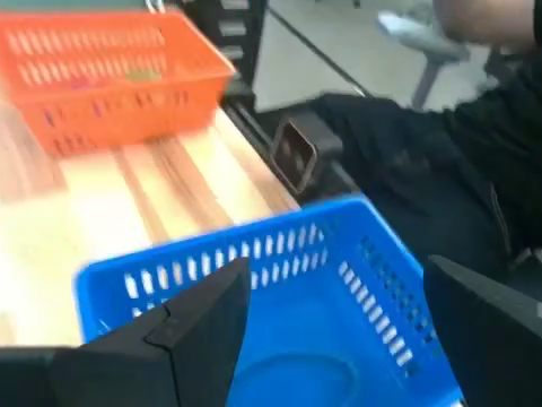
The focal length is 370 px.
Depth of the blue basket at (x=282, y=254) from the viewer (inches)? 8.3 in.
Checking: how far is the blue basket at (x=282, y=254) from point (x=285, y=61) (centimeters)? 225.3 cm.
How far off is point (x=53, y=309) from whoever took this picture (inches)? 8.0 in.
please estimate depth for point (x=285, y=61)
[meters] 2.271 m.
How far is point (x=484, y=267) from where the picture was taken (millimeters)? 548 mm.
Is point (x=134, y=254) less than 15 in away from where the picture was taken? Yep.
